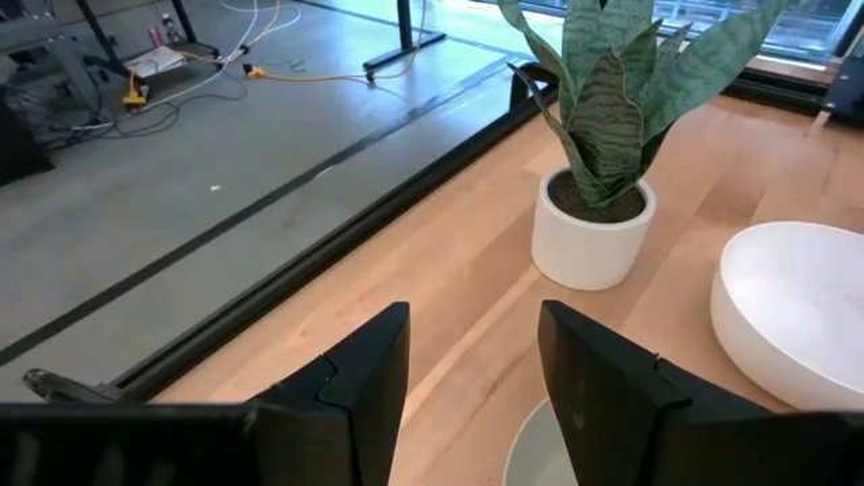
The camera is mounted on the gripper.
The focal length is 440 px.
<question>Gripper aimed at the potted plant, within 5 centimeters? Return a boolean.</question>
<answer>False</answer>
<question>Depth to the potted plant, please. (Unit: centimetres)</question>
<answer>34.1 centimeters or so.</answer>
<question>Is the top white bowl at pixel (787, 292) found on the right side of the jaws from the camera's view? Return a boolean.</question>
<answer>True</answer>
<question>How far ahead, along the approach direction, is the top white bowl at pixel (787, 292) from the gripper fingers in centimetres?</question>
<answer>22.8 centimeters forward.</answer>
